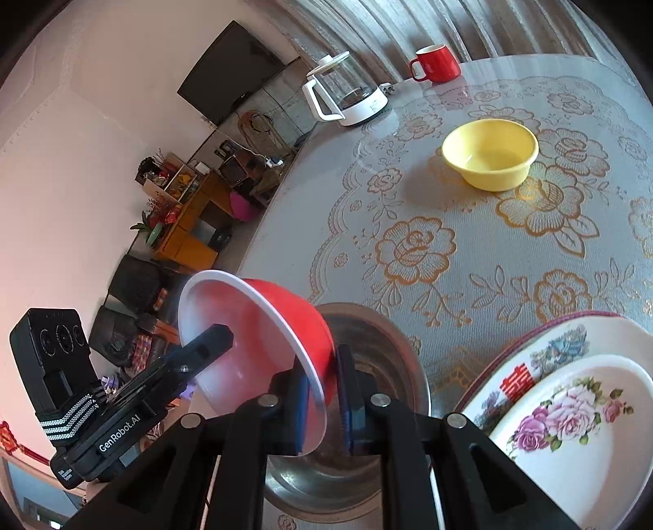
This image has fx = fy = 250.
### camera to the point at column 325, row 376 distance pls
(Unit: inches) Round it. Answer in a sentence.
The range from the camera to the point at column 325, row 376 is 4 in.

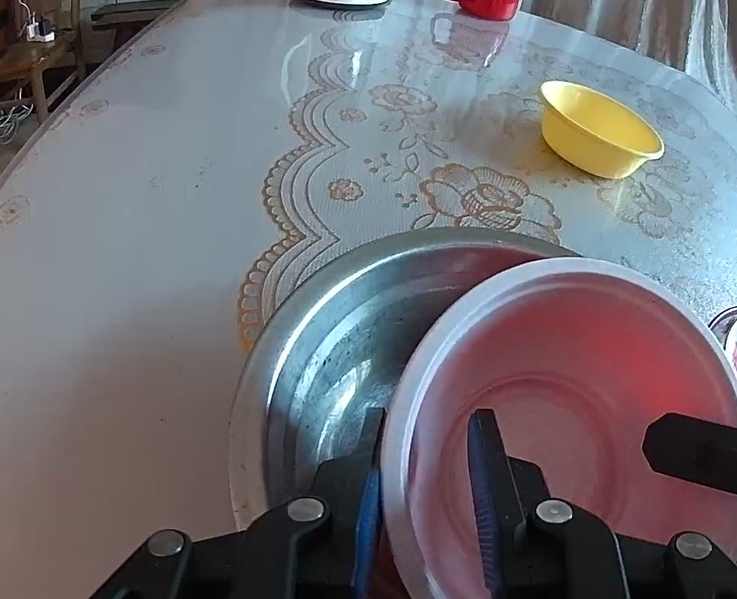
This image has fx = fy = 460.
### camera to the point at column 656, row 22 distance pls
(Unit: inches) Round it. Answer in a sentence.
The range from the camera to the point at column 656, row 22 is 51 in.

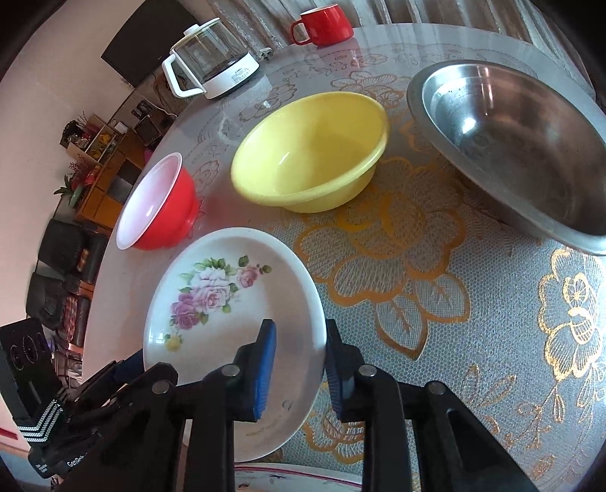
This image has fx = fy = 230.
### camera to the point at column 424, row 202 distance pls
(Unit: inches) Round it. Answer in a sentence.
The range from the camera to the point at column 424, row 202 is 5 in.

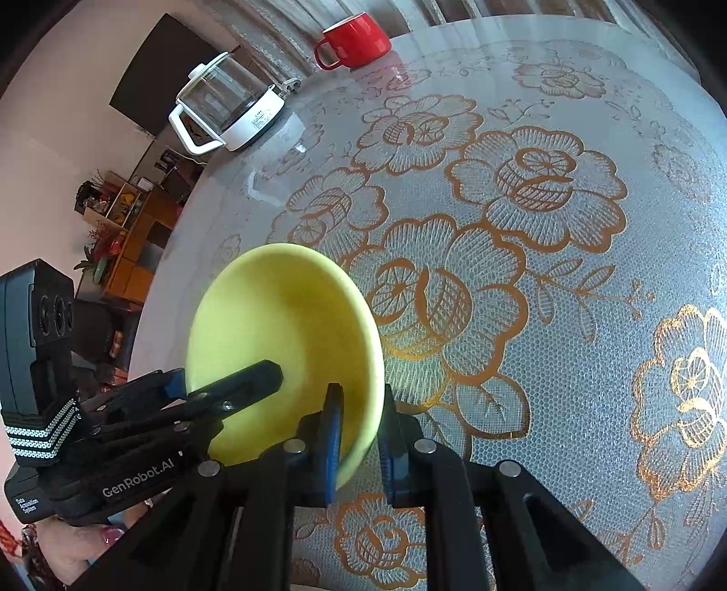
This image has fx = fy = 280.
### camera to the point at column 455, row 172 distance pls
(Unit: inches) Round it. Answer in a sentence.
The range from the camera to the point at column 455, row 172 is 6 in.

